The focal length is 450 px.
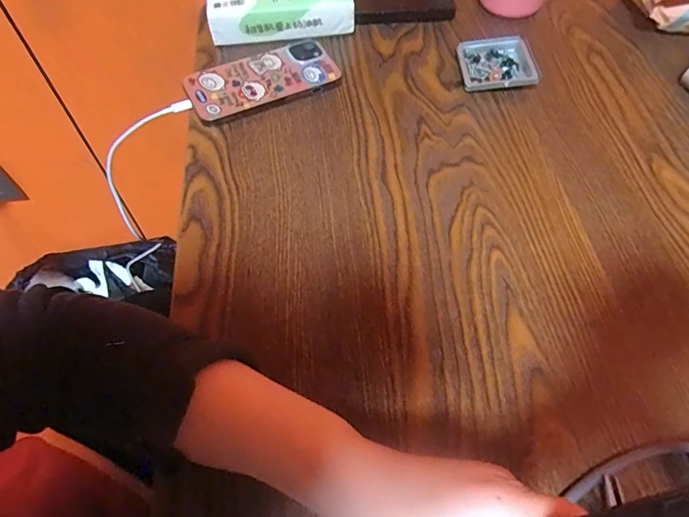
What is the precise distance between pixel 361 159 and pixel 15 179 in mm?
675

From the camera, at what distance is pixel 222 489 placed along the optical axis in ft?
0.820

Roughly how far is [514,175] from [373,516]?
293 mm

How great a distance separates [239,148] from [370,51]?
17.3 cm

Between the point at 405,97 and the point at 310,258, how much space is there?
7.62 inches

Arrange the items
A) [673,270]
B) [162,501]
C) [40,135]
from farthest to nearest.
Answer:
[40,135], [673,270], [162,501]

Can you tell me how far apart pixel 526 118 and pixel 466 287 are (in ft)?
0.627

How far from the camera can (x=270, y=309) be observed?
12.20 inches

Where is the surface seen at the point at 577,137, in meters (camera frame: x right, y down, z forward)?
(0.205, -0.107, 0.400)

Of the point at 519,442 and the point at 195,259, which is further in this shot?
the point at 195,259

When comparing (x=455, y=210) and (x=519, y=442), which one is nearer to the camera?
(x=519, y=442)

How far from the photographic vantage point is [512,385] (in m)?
0.289

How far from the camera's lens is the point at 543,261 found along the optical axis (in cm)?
33.9

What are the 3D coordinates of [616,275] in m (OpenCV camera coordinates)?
(0.200, 0.012, 0.332)

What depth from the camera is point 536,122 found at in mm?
410

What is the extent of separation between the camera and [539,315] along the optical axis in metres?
0.316

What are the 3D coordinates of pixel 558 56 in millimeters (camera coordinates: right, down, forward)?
(215, -203, 455)

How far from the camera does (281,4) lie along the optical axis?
1.401 feet

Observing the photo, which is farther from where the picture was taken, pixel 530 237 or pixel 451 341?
pixel 530 237

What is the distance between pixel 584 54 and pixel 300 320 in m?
0.401

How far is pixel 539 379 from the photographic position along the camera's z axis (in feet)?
0.958

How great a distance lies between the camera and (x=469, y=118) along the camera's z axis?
41.1 centimetres

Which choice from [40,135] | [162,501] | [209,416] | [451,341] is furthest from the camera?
[40,135]
